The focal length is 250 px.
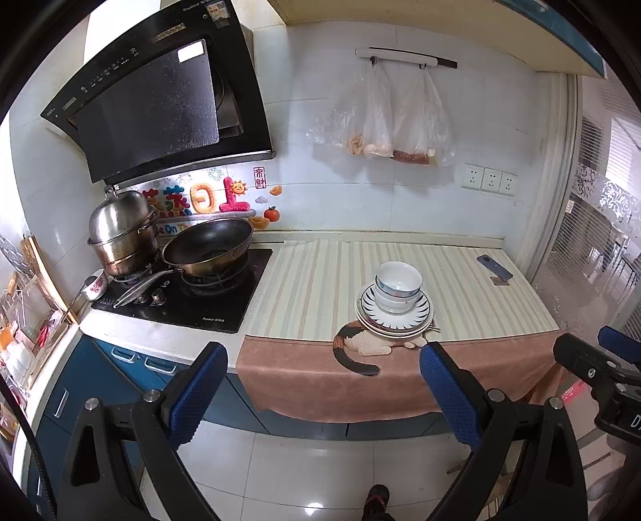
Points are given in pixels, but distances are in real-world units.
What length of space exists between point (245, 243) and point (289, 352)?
1.063 feet

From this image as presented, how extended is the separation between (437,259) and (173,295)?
0.92 m

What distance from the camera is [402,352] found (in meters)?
0.52

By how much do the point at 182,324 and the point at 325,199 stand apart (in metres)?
0.62

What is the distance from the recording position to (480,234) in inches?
33.77

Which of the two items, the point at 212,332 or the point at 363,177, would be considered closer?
the point at 212,332

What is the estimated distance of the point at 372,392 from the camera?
50.8cm

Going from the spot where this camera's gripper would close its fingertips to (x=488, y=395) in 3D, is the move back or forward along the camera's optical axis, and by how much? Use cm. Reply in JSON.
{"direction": "back", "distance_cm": 6.5}

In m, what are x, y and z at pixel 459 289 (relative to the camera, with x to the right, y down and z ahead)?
(0.437, 0.058, 0.687)

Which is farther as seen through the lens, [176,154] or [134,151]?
[176,154]

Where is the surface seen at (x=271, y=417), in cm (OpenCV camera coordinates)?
(-17.4, 50.8, 73.2)

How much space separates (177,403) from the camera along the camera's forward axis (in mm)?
65

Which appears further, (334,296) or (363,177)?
(363,177)

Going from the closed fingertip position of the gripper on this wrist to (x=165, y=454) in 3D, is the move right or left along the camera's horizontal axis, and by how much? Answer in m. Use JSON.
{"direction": "left", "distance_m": 0.042}

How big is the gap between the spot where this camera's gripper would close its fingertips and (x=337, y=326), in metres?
0.48

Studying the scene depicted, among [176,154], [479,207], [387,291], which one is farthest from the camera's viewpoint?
[479,207]

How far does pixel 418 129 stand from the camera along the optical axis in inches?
23.34

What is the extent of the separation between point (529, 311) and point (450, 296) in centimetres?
30.7

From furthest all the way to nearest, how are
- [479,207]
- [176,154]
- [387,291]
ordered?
[479,207]
[176,154]
[387,291]

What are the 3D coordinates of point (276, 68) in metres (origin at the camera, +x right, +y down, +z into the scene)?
(-0.142, -0.636, 0.565)

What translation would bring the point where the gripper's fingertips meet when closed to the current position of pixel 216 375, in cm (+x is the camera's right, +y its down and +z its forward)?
(-4.8, 1.3, -3.3)

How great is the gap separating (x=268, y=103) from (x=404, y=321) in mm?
766

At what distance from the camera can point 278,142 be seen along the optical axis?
2.386 feet

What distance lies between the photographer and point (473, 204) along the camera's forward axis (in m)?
0.79

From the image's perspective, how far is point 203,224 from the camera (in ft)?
2.57

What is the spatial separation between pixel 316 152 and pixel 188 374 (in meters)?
0.79

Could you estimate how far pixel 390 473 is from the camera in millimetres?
806
